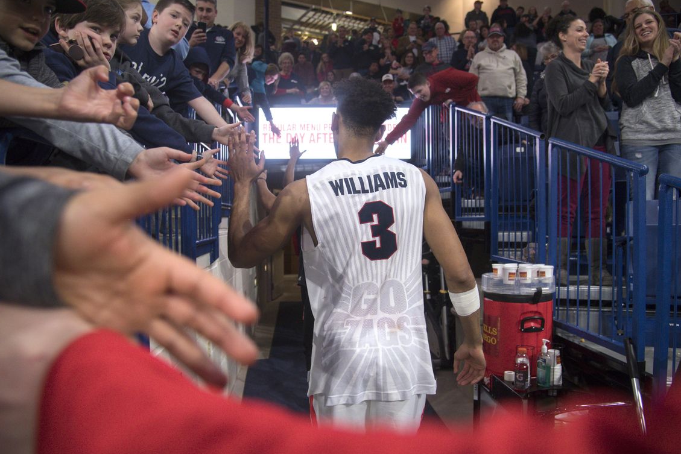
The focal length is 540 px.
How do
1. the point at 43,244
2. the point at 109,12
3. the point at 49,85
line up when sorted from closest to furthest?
the point at 43,244
the point at 49,85
the point at 109,12

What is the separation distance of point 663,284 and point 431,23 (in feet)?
38.5

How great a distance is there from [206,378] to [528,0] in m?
18.4

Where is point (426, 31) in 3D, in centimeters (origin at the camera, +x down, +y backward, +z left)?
(-491, -1349, -217)

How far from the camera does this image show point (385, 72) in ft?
38.8

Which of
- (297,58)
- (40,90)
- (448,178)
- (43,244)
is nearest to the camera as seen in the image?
(43,244)

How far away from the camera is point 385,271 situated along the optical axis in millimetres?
2222

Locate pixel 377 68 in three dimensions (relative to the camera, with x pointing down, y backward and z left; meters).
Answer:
(-3.43, -11.61, -0.80)

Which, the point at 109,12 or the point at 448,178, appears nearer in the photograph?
the point at 109,12

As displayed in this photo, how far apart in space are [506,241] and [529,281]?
1674mm

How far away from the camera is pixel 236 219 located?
7.56 feet

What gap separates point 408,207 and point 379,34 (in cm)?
1224

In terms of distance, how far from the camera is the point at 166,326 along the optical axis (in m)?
0.37

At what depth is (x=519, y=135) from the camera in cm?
520

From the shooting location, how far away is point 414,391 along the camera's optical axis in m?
2.18

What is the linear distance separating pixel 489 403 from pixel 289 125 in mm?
5892

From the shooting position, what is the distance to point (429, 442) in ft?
1.40

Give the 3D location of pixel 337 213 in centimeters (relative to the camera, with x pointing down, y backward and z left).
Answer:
(-6, -225, 1)

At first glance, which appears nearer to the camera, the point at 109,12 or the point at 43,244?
the point at 43,244

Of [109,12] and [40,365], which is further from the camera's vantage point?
[109,12]

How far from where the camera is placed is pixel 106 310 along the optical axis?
368mm

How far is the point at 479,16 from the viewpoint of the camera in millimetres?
12355

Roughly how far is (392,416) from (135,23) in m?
2.09
